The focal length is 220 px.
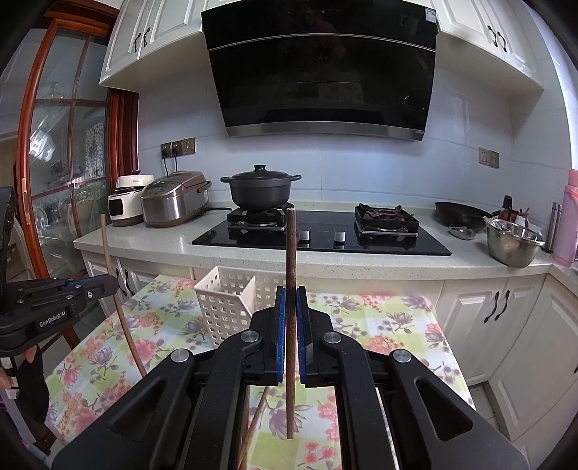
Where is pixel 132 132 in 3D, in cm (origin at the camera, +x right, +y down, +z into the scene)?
(-101.6, -68.5, 103.9)

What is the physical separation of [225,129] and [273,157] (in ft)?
0.879

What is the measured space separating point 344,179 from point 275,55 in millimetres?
641

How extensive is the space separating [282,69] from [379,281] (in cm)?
81.3

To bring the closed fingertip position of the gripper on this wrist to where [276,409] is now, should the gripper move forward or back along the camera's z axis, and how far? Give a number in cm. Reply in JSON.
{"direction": "forward", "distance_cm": 13.2}

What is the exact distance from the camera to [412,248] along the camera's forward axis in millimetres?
585

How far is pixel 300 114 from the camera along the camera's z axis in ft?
2.707

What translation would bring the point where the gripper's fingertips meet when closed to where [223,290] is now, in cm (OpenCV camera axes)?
(-13.0, 6.1, 27.6)

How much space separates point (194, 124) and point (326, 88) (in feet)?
2.408

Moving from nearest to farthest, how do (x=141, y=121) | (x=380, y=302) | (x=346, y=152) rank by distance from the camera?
(x=380, y=302)
(x=346, y=152)
(x=141, y=121)

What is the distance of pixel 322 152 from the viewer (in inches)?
38.82

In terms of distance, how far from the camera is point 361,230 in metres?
0.703

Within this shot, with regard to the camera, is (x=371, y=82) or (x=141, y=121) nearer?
(x=371, y=82)

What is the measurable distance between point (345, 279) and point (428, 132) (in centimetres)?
88.7

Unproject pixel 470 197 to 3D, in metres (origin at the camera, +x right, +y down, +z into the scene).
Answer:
(0.977, -0.224, 0.906)

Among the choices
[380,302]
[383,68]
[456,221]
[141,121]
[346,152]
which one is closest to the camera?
[380,302]

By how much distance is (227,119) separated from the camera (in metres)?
0.872

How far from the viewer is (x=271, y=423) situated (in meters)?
0.236

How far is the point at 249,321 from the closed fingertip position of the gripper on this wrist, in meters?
0.222

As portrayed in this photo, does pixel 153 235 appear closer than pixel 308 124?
Yes

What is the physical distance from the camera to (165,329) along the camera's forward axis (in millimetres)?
414

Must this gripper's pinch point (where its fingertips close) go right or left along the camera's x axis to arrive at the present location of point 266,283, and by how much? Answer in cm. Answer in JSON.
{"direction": "left", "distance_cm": 4.4}

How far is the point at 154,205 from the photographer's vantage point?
78.4cm

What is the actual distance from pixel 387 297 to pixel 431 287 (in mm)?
136

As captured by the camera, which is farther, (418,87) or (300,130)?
(300,130)

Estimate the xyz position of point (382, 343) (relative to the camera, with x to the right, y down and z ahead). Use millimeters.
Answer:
(182, 206, 380)

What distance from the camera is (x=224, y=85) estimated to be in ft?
2.432
